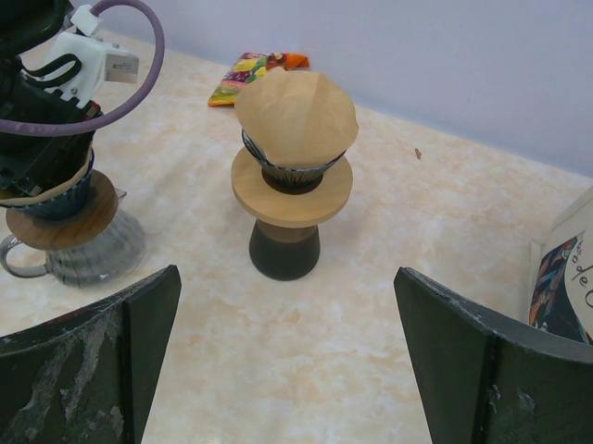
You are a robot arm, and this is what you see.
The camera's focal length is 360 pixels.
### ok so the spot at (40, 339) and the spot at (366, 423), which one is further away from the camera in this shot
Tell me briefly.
The spot at (366, 423).

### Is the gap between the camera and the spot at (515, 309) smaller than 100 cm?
yes

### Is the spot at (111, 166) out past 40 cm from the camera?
yes

